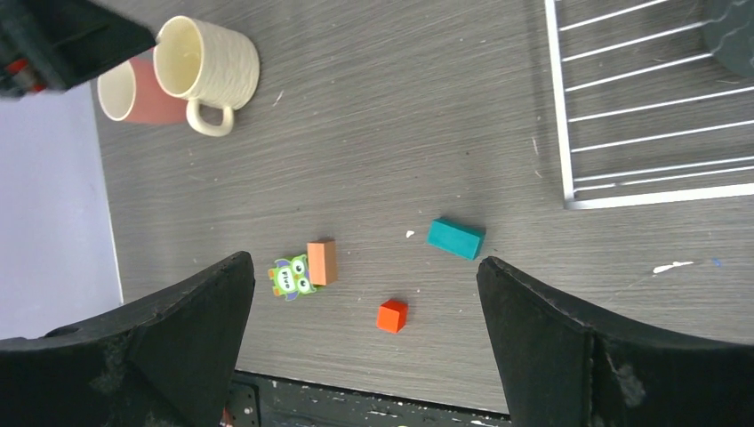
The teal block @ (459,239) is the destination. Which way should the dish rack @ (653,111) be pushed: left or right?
Left.

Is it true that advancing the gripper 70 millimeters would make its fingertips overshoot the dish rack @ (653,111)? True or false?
False.

